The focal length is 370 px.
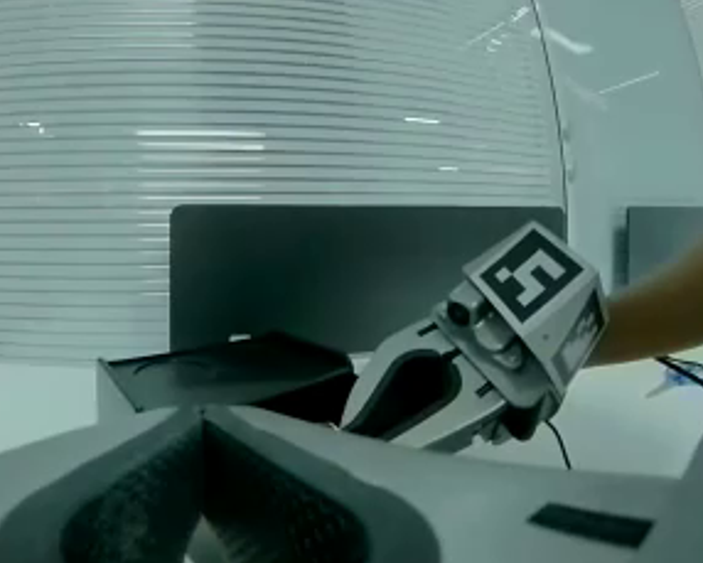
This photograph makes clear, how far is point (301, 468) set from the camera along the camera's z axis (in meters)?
0.076

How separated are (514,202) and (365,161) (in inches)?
13.80

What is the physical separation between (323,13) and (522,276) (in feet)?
1.972

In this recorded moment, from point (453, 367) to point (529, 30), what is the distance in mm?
892

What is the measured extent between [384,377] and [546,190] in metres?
0.734

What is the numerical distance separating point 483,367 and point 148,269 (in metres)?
0.473

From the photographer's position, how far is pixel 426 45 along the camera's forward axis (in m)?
0.680

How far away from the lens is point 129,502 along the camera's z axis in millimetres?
63

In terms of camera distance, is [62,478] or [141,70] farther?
[141,70]

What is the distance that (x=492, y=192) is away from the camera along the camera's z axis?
76.9cm

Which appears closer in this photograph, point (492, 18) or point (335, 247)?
point (335, 247)

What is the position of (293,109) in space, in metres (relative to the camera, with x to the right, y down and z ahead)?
(-0.084, -0.290, 0.587)

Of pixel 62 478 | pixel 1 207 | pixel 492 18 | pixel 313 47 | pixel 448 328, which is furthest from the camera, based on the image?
pixel 492 18

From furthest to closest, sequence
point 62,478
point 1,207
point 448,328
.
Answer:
1. point 1,207
2. point 448,328
3. point 62,478

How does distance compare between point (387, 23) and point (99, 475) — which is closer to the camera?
point (99, 475)

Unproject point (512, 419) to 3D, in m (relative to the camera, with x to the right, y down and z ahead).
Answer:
(0.110, 0.092, 0.260)

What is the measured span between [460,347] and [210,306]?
0.374m

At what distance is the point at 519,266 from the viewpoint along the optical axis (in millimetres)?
263

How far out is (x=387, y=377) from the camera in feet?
0.917

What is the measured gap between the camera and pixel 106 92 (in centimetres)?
45.2

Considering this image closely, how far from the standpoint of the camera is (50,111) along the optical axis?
1.355 feet

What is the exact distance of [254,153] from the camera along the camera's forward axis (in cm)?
56.9

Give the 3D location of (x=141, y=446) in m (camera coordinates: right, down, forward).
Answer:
(-0.045, 0.041, 0.075)
